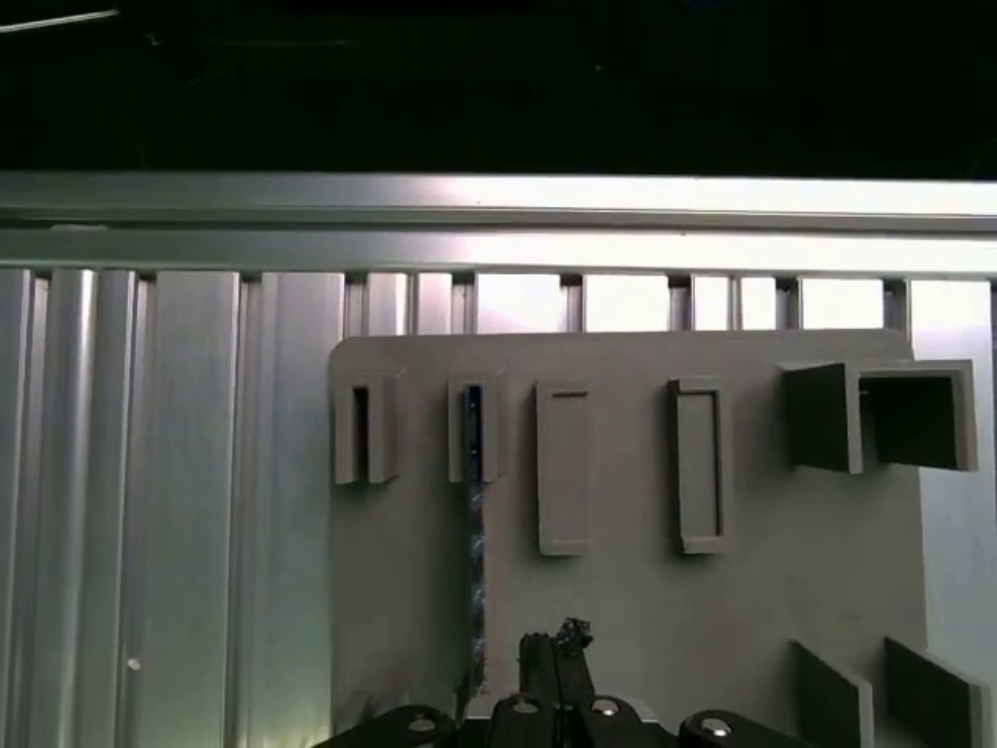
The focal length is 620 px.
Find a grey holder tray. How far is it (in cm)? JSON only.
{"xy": [701, 494], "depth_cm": 20.7}
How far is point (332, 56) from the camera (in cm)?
97.3
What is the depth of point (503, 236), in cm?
22.5
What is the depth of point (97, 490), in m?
0.222
